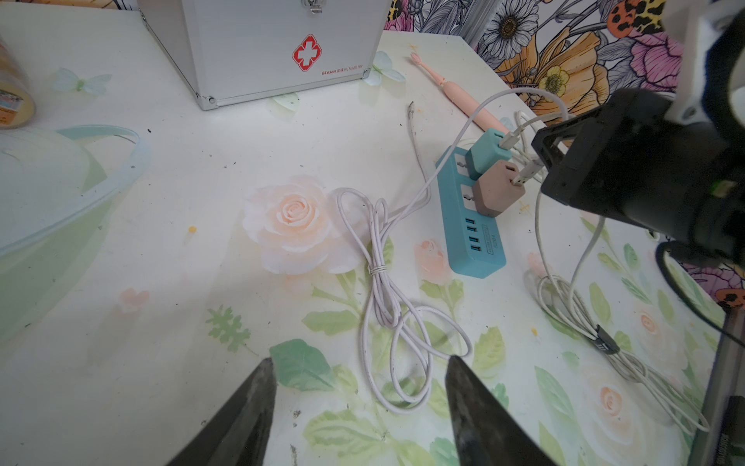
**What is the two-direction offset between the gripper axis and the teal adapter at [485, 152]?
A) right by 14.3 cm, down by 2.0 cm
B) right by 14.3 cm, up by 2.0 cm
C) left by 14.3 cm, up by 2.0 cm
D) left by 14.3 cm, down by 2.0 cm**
B

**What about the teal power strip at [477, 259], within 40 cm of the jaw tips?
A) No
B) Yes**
B

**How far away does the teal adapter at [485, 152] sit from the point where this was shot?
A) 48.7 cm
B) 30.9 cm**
B

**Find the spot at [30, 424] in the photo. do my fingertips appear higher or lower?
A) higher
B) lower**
A

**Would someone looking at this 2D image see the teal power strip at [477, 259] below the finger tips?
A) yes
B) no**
B

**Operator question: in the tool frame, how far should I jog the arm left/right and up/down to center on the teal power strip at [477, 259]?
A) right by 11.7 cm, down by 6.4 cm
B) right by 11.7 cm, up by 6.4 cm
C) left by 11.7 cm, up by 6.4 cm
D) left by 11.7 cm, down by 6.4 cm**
A

